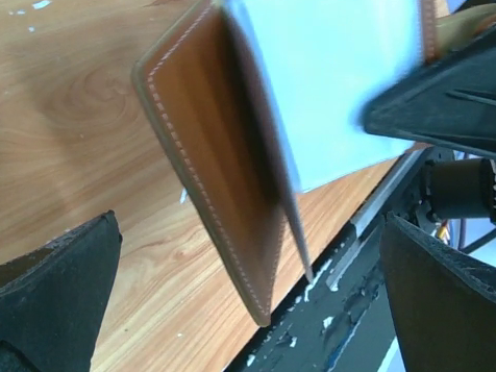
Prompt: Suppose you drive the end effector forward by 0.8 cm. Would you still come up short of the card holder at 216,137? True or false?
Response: True.

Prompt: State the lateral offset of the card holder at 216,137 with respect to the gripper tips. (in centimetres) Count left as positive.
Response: 1.1

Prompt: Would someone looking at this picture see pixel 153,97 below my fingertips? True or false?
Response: False.

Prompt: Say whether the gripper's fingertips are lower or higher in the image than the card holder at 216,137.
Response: Lower.

